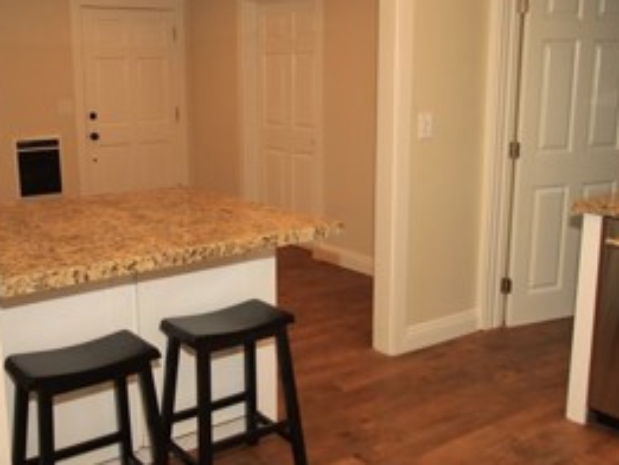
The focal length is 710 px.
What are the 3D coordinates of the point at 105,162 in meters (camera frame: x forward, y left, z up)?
(6.04, 1.81, 0.62)

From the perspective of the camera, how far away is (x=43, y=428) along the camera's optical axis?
200 cm

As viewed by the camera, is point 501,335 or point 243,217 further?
point 501,335

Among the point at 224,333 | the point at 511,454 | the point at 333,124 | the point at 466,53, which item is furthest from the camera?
the point at 333,124

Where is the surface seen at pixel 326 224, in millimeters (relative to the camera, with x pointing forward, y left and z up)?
(2622, -49, 36)

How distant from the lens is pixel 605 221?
291cm

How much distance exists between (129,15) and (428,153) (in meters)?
3.48

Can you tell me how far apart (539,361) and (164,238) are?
2266mm

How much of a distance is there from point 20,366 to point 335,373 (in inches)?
73.3

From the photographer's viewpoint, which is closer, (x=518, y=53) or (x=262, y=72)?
(x=518, y=53)

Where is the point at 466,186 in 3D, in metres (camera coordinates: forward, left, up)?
(3.96, -0.83, 0.26)

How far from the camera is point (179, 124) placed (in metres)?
6.52

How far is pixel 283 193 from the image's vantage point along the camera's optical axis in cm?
591

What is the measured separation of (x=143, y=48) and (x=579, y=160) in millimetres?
3789

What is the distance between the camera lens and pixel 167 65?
6.31m

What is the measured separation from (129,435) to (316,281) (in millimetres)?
2788

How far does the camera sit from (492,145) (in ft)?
12.9

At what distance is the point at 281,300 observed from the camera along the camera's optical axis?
4.74m

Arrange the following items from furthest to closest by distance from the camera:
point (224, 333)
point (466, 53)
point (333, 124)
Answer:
point (333, 124), point (466, 53), point (224, 333)

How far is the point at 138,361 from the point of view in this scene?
2121mm

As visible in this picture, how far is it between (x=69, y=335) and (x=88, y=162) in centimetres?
387

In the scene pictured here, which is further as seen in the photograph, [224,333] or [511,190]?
[511,190]

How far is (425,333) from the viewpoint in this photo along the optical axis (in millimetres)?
3930
